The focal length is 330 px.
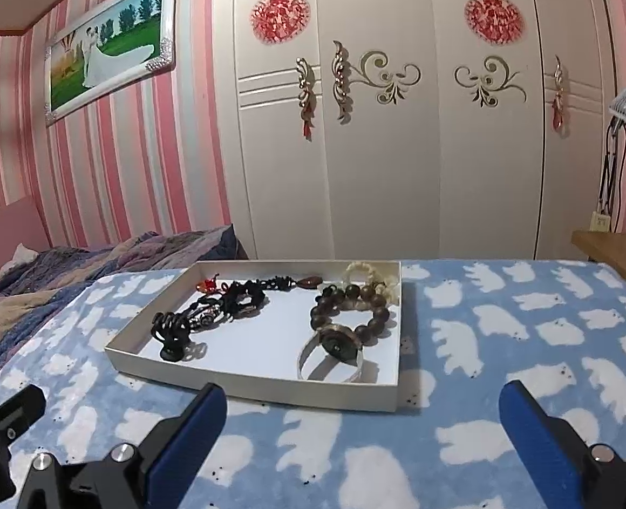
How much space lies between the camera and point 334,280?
0.480 meters

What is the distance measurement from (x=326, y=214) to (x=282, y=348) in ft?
2.996

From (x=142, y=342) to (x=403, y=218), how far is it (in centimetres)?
100.5

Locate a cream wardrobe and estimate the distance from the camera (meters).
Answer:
(414, 136), 1.069 meters

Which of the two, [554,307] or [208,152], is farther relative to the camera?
[208,152]

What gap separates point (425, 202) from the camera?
3.760ft

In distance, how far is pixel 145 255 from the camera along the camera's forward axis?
4.577 feet

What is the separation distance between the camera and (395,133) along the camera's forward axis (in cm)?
107.6

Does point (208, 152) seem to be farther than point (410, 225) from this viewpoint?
Yes

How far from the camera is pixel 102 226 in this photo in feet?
6.934

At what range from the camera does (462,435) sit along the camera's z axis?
8.44 inches

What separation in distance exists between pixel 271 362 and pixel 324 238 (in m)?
0.951

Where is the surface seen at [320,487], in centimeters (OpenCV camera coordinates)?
(0.0, 16.4, 19.4)

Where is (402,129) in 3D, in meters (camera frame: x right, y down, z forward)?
(0.296, -0.441, 1.067)

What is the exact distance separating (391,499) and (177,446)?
179mm

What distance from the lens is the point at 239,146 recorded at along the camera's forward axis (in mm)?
1187

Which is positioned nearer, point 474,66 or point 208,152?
point 474,66

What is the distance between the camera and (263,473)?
0.210 m
